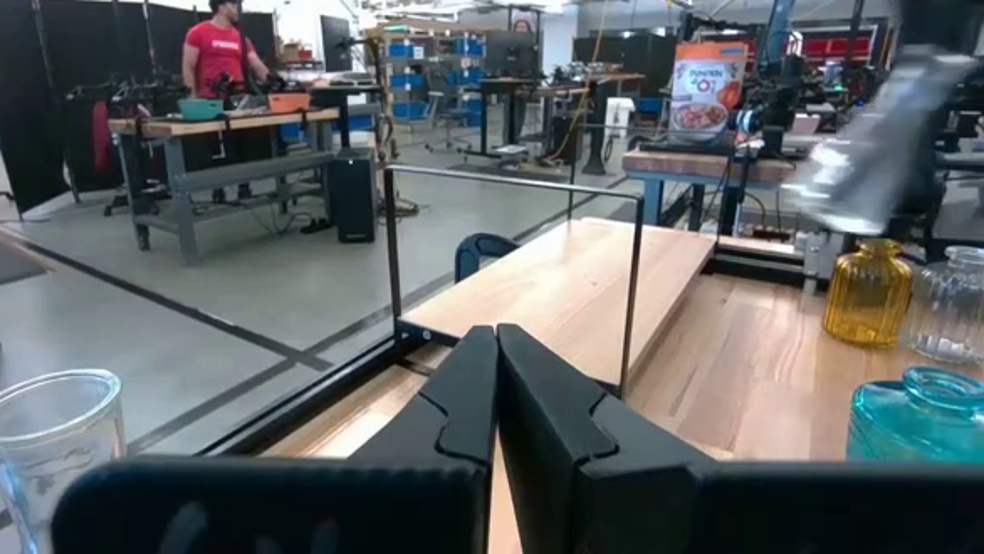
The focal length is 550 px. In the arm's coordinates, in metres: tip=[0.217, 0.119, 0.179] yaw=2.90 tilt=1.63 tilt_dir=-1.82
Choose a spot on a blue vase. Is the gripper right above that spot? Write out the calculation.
Blue vase: pixel (914, 417)
Going straight down, the gripper lands: below the image
Error right in the image ≈ 0.234 m
Error up in the image ≈ 0.150 m
Image right, in the arm's axes = (cos(yaw), sin(yaw)) = (cos(2.90), sin(2.90)) = (-0.971, 0.239)
Image up, in the arm's axes = (-sin(yaw), cos(yaw)) = (-0.239, -0.971)
Move = error right × image right + error up × image up = 0.234 × (-0.971, 0.239) + 0.150 × (-0.239, -0.971) = (-0.263, -0.090) m
New position = tip + move = (0.217, 0.119) + (-0.263, -0.090) = (-0.046, 0.029) m
Distance to move = √((-0.263)² + (-0.090)²) = 0.278 m
Lined up (within 0.02 m)? 0.278 ≥ 0.02, so no
